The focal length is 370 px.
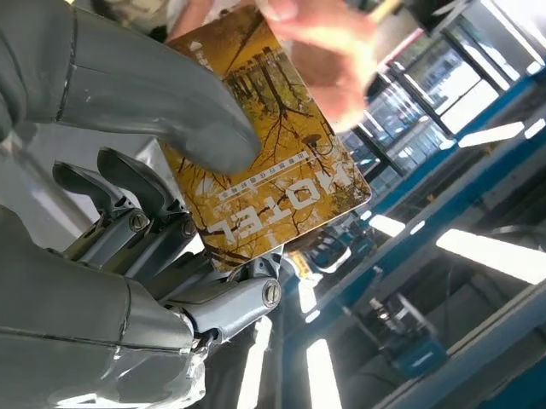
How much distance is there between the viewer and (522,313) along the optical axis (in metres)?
1.961

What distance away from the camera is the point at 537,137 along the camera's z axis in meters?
3.512

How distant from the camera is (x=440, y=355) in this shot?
6.177ft

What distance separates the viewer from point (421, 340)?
190.5cm

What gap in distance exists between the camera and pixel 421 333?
1925mm

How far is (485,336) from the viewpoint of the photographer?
198.2 centimetres

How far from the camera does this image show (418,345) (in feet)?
6.231

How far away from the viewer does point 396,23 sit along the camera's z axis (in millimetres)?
2565

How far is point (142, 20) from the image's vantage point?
85.0 centimetres
